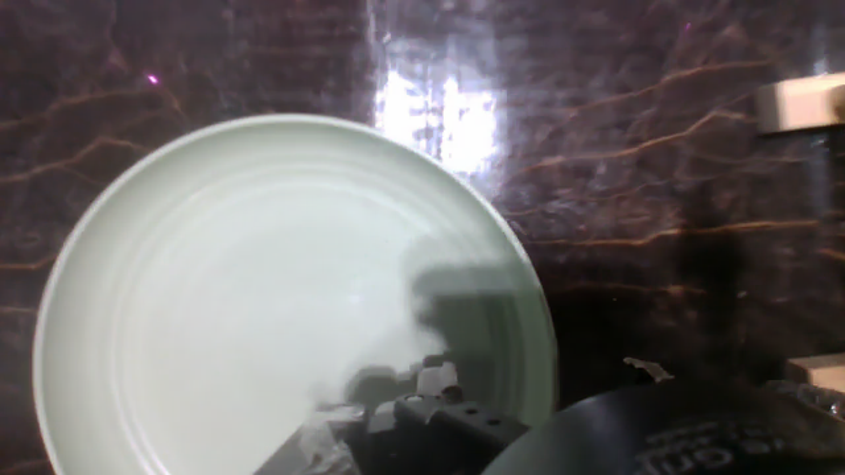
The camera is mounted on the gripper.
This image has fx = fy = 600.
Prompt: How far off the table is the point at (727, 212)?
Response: ~0.00 m

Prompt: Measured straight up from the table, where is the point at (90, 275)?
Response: ~0.02 m

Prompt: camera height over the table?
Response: ~0.27 m

